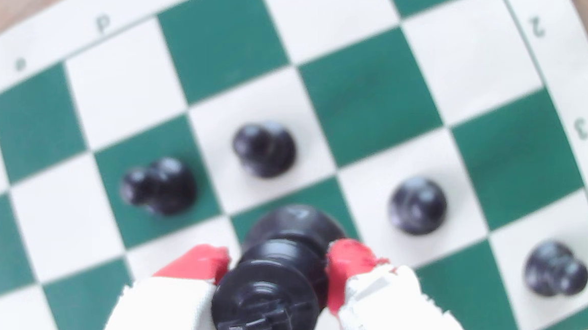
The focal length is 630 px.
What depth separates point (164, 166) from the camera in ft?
0.638

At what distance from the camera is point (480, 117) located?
0.625ft

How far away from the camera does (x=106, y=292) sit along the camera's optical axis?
0.202 meters

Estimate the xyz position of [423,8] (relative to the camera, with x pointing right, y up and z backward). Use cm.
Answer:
(4.2, 5.1, -19.5)

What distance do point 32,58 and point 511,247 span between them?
181mm

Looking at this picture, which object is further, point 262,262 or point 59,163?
point 59,163

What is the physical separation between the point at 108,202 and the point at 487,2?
143mm

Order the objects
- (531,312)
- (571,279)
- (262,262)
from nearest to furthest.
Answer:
(262,262), (571,279), (531,312)

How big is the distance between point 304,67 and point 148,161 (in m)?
0.060

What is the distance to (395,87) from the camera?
0.195 meters

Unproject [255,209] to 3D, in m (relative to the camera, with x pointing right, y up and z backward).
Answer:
(-0.012, -0.014, -0.198)

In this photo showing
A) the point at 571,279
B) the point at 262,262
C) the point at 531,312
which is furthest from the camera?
the point at 531,312

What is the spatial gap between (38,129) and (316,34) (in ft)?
0.342

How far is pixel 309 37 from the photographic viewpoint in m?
0.200

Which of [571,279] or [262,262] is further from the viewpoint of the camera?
[571,279]

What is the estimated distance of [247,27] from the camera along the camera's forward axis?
20.3 centimetres

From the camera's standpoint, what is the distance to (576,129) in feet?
0.609

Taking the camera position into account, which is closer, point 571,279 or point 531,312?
point 571,279

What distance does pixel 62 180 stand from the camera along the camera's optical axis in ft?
0.681

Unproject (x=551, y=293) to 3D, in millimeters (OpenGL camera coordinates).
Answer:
(81, -41, -178)

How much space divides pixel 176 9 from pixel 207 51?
0.065 ft

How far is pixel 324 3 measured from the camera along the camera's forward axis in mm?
200
